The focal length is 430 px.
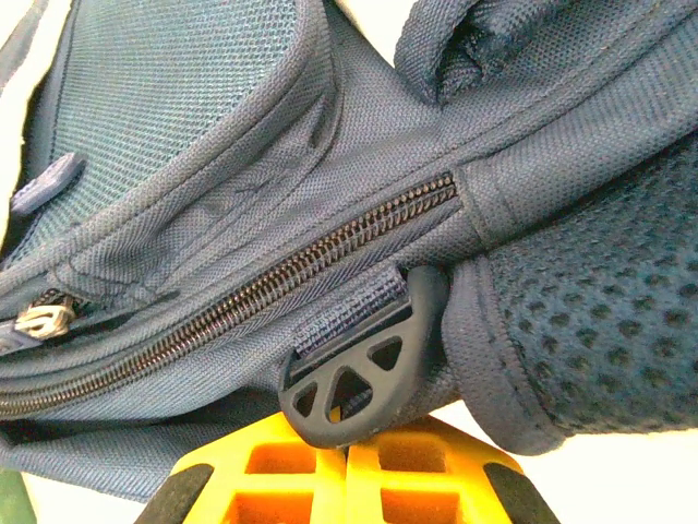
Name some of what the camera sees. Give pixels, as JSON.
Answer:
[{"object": "buckle", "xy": [365, 377]}]

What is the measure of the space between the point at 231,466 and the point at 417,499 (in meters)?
0.03

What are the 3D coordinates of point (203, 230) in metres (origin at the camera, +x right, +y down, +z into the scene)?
(-0.033, -0.007, 0.100)

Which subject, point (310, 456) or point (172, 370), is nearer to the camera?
point (310, 456)

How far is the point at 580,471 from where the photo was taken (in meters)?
0.12

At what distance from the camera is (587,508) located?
0.12 metres

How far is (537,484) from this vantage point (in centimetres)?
13.1

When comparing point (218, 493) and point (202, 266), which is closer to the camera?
point (218, 493)

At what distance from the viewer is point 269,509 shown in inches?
2.39

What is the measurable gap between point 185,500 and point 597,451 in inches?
4.66

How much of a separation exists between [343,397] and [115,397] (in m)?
0.07

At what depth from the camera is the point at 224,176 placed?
9.9cm

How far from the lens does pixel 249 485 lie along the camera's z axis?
0.06 metres

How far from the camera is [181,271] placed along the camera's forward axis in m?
0.10

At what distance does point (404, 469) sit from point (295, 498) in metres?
0.02

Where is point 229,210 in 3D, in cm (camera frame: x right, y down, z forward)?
(-2.7, -1.1, 9.9)

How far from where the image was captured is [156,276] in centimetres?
10.4

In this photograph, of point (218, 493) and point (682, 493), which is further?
point (682, 493)
